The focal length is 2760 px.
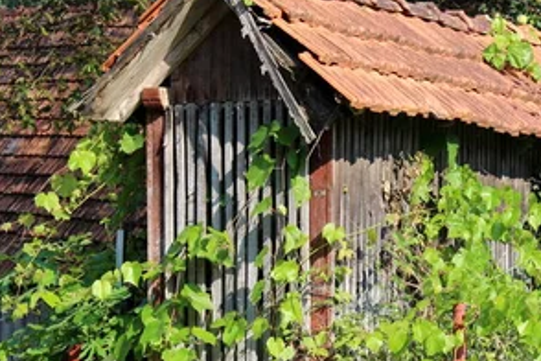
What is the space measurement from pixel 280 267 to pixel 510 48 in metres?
5.13

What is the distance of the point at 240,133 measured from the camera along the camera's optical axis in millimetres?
16354

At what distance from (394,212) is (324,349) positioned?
1346mm

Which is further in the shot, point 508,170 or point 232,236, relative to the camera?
point 508,170

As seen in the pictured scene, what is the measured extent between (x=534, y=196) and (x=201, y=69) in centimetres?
272

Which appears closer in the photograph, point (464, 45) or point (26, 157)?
point (464, 45)

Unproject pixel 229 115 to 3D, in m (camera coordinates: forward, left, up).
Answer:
(16.42, 0.25, 0.39)

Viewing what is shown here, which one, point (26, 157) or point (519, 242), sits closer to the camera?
point (519, 242)

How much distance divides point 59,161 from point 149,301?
1178 cm

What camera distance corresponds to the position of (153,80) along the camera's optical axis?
1679 centimetres

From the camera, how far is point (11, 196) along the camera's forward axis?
28.3 m

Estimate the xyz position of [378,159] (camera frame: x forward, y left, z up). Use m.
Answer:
(16.61, -0.65, 0.13)

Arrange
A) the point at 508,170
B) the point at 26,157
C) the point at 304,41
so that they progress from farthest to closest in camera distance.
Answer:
the point at 26,157, the point at 508,170, the point at 304,41

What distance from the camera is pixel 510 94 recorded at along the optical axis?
756 inches

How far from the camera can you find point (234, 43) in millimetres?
16411

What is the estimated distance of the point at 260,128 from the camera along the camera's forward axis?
52.5ft

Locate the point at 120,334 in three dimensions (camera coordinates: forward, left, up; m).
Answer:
(16.56, 0.90, -0.92)

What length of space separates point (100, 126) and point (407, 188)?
2147 millimetres

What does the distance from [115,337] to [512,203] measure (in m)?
2.51

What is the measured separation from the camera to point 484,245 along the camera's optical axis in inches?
637

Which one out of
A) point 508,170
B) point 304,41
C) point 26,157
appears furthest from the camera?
point 26,157

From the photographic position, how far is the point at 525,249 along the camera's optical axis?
16288 mm

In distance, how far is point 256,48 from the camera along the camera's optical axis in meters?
15.6
